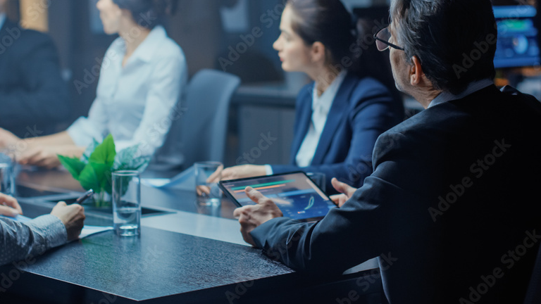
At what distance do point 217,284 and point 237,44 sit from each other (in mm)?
3894

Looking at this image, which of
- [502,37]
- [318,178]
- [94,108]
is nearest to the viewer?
[318,178]

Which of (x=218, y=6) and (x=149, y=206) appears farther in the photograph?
(x=218, y=6)

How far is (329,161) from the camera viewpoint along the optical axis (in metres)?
2.41

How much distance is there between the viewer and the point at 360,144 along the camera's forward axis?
2.31m

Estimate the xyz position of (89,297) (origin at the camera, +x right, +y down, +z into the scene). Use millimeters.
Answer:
(-311, 249, 1286)

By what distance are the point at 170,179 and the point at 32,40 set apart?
1565 millimetres

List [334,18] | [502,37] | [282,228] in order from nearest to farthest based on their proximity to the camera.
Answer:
1. [282,228]
2. [334,18]
3. [502,37]

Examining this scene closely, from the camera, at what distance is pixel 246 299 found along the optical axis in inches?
51.8

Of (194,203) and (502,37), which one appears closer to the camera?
(194,203)

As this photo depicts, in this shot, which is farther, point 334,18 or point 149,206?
point 334,18

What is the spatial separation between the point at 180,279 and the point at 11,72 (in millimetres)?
2482

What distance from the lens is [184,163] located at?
3.09 meters

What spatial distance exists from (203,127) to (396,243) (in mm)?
1917

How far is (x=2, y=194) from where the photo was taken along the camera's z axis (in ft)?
5.98

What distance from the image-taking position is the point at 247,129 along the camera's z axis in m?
4.81

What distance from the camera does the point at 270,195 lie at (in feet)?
5.78

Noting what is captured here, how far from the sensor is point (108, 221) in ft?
6.05

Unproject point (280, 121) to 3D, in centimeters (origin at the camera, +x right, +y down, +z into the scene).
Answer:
(6, -19, 458)

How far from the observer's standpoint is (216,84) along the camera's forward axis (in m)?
3.03

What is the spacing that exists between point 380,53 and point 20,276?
1.48 m

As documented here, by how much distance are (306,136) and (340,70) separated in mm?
265

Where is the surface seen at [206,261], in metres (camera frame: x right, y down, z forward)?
(-0.12, 0.21, 1.44)
